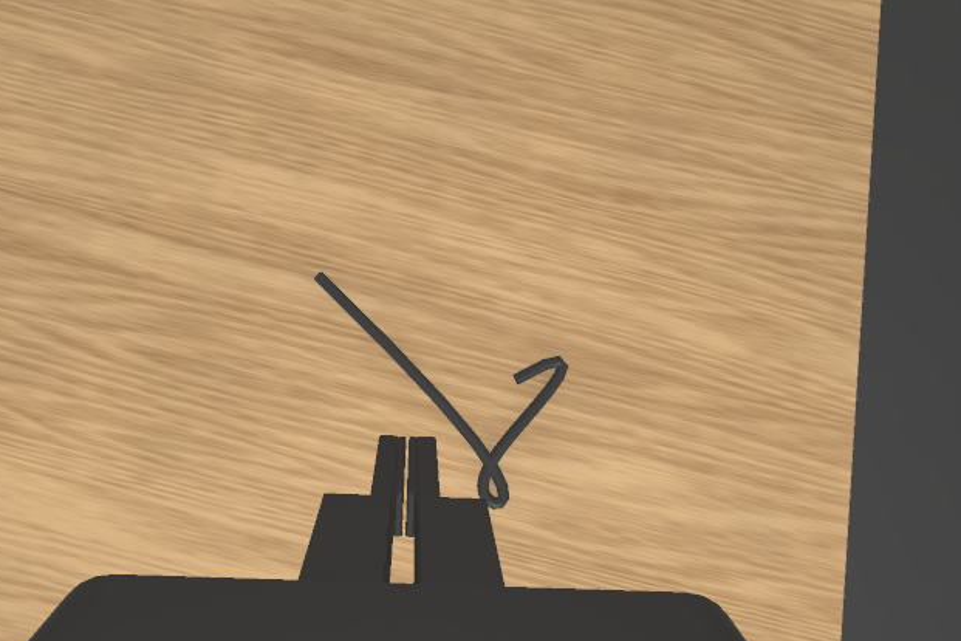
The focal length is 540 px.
Centering the claw on the point at (666, 228) means moving it 13.0 centimetres to the right and 6.3 centimetres up.
Counting only the direction the gripper points, the point at (666, 228) is ahead of the jaw tips by 11.4 centimetres.
Moving straight along its axis, the tool tip reaches the level of the point at (827, 440) after 7.3 centimetres.
Centering the tool tip on the point at (827, 440) calls for a sideways translation of 19.6 centimetres to the right.
